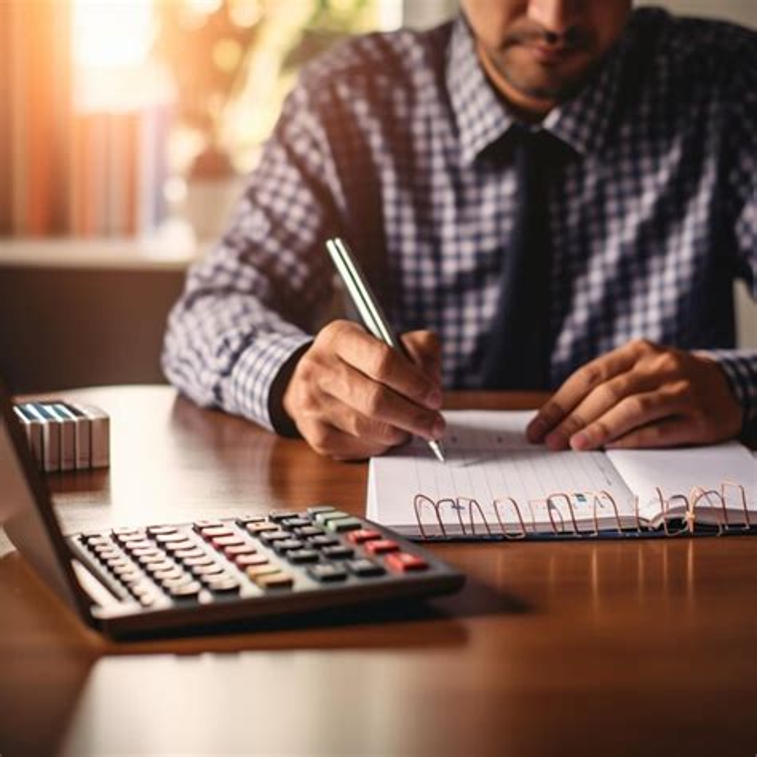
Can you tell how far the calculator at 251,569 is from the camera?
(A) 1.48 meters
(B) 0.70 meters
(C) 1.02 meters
C
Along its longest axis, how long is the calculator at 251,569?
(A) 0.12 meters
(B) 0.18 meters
B
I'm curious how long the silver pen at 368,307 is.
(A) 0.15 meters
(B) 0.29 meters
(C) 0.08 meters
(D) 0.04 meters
A
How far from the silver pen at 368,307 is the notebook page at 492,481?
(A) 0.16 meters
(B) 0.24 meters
A
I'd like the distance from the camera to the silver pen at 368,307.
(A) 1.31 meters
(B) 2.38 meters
A
